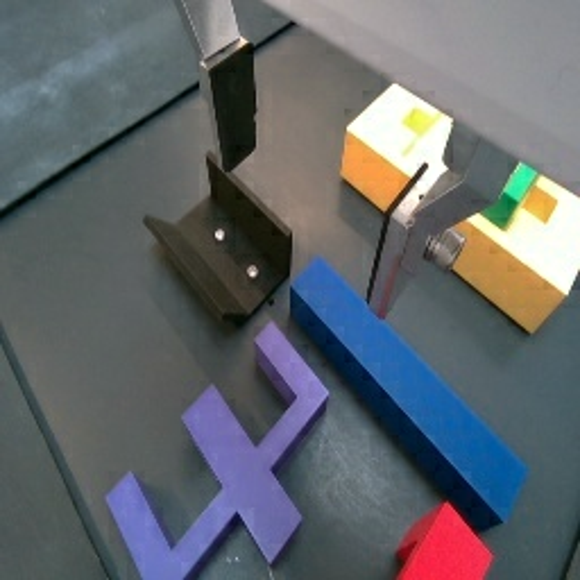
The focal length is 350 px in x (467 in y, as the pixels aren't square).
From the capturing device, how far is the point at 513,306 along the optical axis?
12.85 inches

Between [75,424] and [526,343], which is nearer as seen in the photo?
[75,424]

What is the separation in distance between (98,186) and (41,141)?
87 mm

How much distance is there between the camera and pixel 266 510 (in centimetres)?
23.8

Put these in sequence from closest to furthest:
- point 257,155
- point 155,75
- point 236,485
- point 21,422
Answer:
point 236,485 → point 21,422 → point 257,155 → point 155,75

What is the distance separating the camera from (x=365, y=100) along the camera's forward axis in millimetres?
485

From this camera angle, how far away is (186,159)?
431 mm

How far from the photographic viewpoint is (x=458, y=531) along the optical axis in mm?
201

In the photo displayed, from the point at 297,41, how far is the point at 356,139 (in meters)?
0.253

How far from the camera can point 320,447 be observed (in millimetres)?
286

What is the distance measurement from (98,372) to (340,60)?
457 mm

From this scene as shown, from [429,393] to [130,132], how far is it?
0.417 metres

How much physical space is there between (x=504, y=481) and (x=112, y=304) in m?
0.346

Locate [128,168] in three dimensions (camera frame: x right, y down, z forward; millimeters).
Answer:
(-187, -109, 423)

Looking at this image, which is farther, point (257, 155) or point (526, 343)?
point (257, 155)

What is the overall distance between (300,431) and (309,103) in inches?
13.71

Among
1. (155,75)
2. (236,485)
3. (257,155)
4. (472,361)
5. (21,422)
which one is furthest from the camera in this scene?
(155,75)

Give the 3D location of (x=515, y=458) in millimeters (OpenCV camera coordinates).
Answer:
(164, 90, 247)

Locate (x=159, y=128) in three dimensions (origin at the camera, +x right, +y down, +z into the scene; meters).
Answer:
(-0.161, -0.157, 0.456)

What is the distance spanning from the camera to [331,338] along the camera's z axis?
0.969ft

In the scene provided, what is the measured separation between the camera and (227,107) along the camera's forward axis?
0.147 metres

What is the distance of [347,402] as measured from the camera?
30.2 cm
